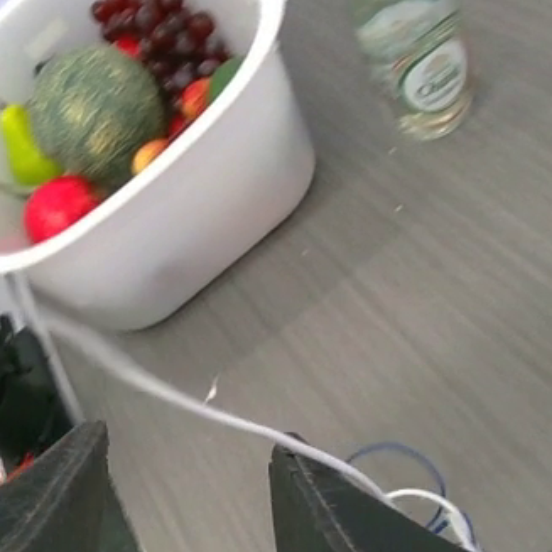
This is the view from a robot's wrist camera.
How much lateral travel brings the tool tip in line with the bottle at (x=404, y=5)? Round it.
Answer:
Just about 13 cm to the right.
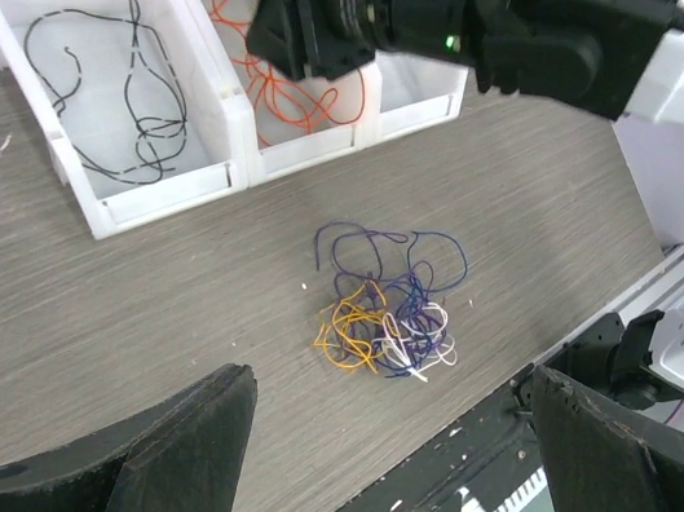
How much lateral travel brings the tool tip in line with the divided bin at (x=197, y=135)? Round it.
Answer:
Just about 17 cm to the left.
